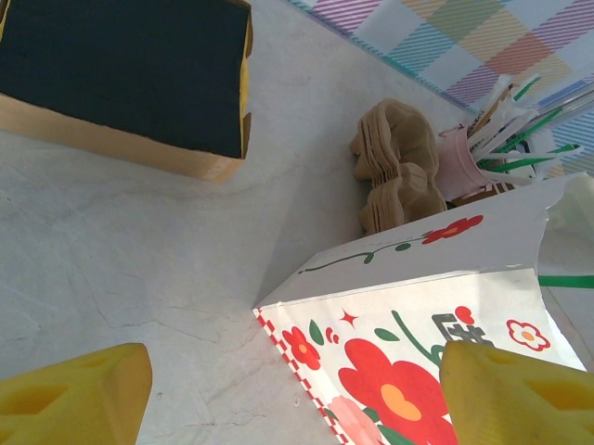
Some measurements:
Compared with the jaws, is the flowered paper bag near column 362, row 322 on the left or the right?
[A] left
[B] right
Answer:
[B]
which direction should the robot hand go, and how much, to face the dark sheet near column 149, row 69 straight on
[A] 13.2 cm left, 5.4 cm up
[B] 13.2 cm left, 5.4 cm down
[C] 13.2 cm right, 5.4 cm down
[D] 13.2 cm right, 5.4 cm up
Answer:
[A]
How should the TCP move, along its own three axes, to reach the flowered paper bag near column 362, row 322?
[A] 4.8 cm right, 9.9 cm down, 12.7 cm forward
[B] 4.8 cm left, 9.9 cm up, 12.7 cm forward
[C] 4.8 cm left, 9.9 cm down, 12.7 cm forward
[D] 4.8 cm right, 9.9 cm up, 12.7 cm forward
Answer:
[A]
